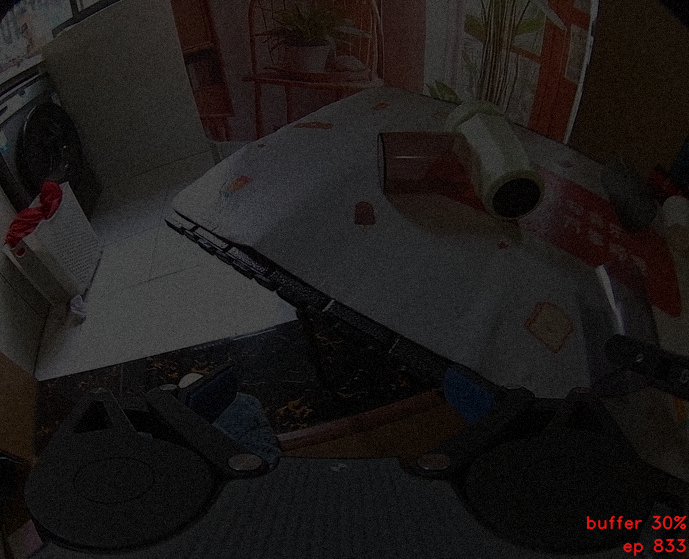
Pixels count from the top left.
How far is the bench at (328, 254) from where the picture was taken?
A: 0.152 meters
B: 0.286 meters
B
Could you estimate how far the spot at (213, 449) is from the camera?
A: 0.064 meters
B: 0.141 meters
A
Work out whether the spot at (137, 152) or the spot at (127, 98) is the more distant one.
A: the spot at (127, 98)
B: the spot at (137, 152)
B
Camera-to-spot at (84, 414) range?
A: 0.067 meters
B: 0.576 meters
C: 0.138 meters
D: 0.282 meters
A
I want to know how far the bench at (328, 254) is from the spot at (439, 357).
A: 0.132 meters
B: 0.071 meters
A
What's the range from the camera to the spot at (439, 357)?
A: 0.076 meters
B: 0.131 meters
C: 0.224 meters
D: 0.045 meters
C
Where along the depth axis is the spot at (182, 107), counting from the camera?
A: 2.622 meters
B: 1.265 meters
B
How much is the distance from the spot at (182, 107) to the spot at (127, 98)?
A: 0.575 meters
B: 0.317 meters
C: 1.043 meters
B
